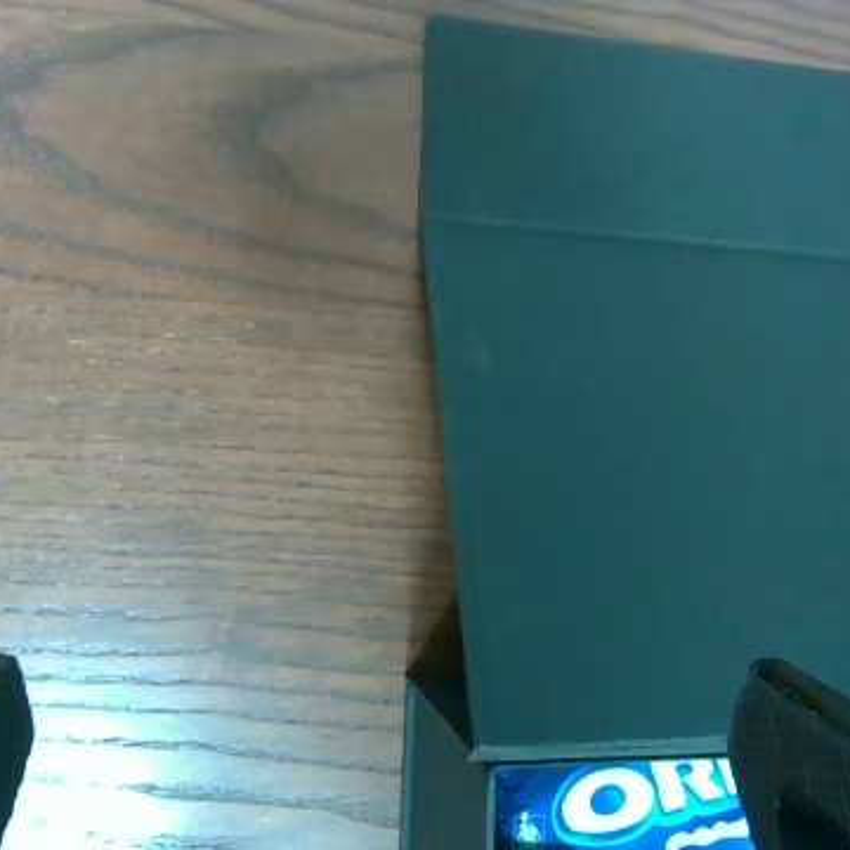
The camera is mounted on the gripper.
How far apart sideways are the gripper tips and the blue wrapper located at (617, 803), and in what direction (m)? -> 0.078m to the right
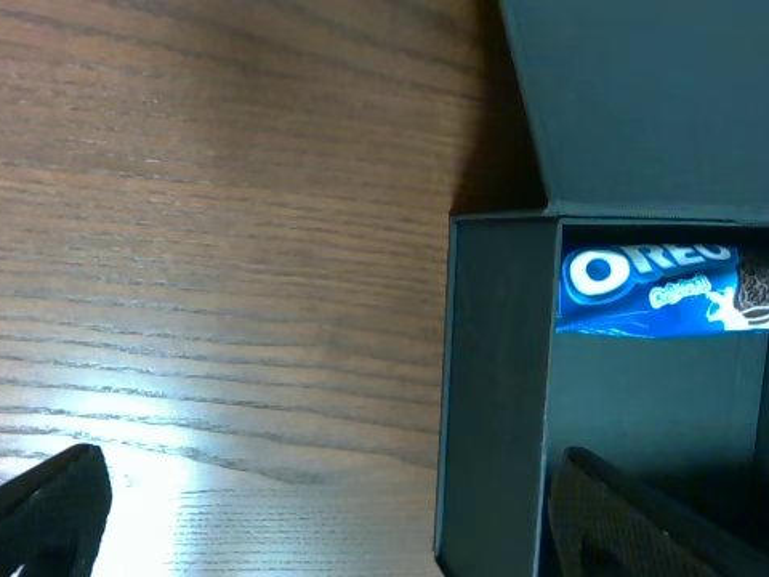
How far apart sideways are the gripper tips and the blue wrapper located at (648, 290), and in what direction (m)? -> 0.143m to the right
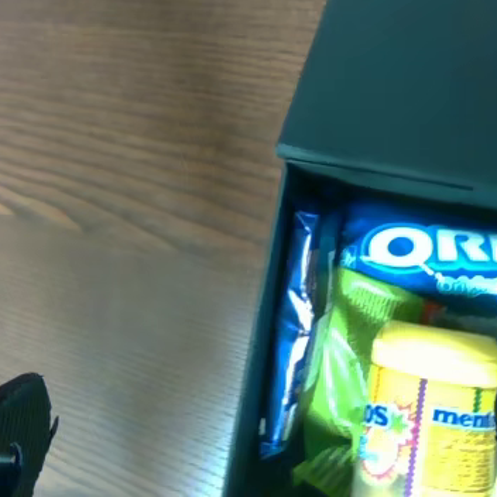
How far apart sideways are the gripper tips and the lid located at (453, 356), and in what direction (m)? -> 0.076m to the right
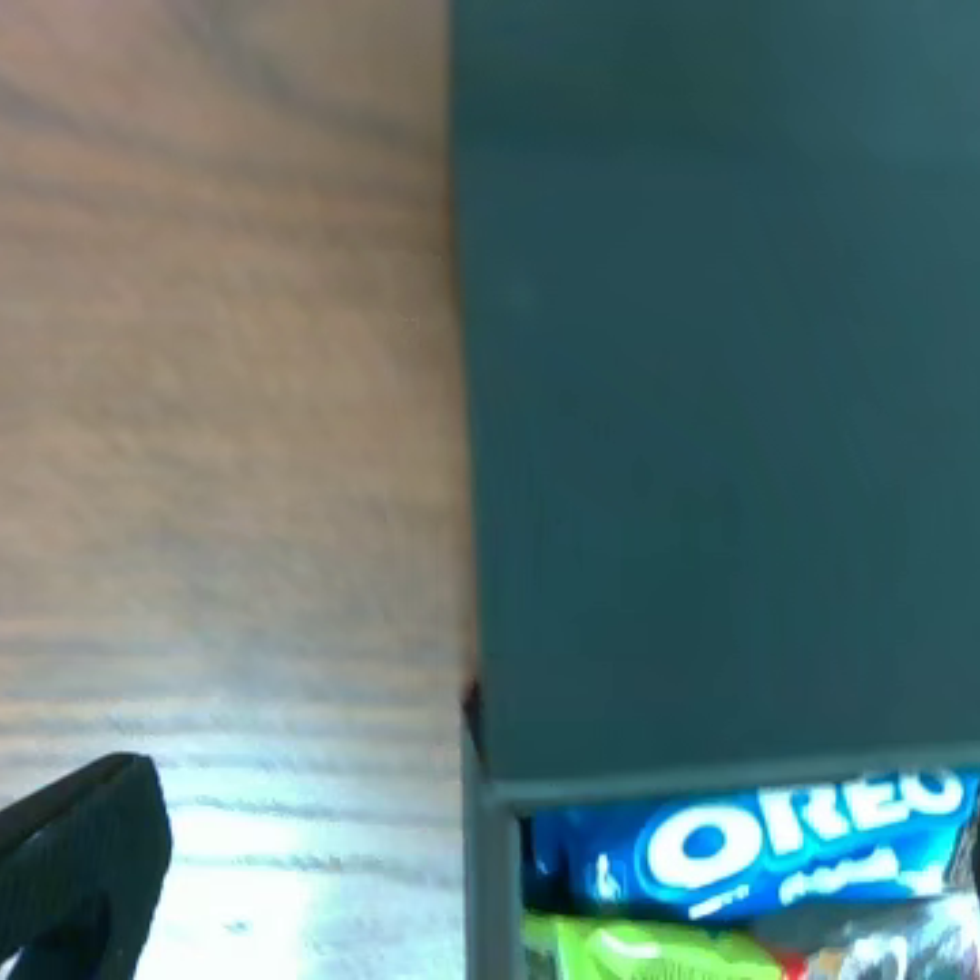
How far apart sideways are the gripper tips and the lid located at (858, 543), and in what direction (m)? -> 0.070m to the right
